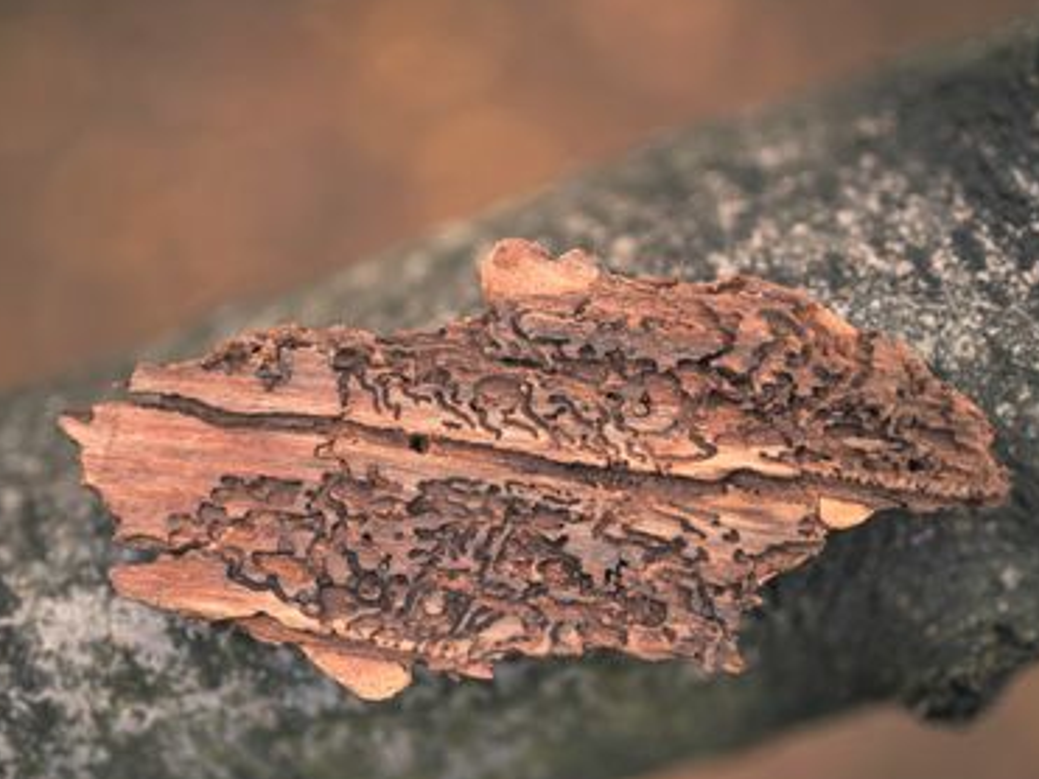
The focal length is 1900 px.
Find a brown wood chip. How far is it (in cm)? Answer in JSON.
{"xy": [525, 466], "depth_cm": 23.8}
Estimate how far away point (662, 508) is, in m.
0.237
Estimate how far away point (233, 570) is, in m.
0.238
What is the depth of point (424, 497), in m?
0.239
